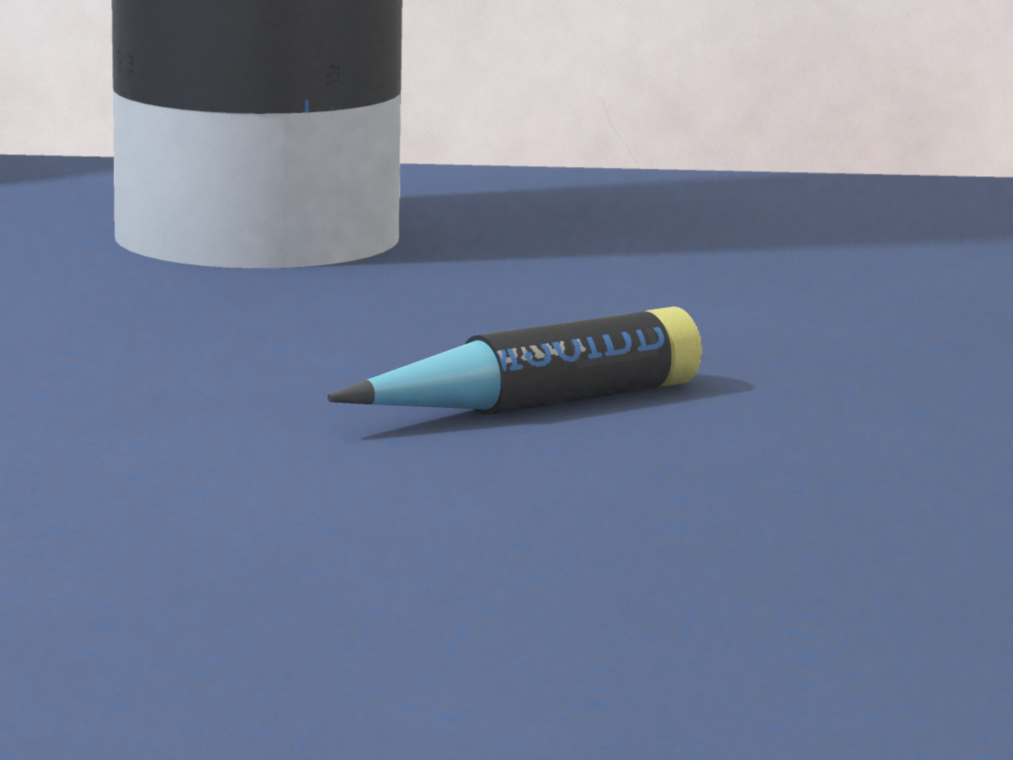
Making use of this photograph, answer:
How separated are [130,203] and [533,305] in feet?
0.383

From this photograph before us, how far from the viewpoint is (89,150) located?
1.084 meters

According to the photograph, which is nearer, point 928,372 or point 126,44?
point 928,372

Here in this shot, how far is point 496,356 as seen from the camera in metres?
0.623

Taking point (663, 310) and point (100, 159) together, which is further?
point (100, 159)

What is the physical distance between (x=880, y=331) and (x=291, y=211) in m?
0.155

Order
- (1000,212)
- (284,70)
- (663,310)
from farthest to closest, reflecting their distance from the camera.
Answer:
(1000,212) > (284,70) > (663,310)

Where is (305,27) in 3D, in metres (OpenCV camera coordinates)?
(-0.051, -0.089, 0.745)

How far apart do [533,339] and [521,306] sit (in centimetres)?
9.6

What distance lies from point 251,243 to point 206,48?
5.1 centimetres

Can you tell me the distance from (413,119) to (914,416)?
47.1 centimetres

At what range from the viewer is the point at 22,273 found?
748 mm

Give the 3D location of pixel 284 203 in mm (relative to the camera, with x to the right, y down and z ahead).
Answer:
(-57, -45, 755)

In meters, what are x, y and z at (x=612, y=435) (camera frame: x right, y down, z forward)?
(0.022, 0.012, 0.618)

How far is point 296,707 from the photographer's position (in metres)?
0.466

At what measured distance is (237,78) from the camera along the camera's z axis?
29.36 inches

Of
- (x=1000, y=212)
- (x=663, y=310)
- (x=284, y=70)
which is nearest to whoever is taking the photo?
(x=663, y=310)

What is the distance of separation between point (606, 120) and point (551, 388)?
1.513 ft

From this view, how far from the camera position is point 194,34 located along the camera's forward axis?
29.33 inches

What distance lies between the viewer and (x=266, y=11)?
2.433 ft

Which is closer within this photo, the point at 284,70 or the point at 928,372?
the point at 928,372

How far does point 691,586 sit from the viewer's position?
526 mm

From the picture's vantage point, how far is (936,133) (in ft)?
3.548
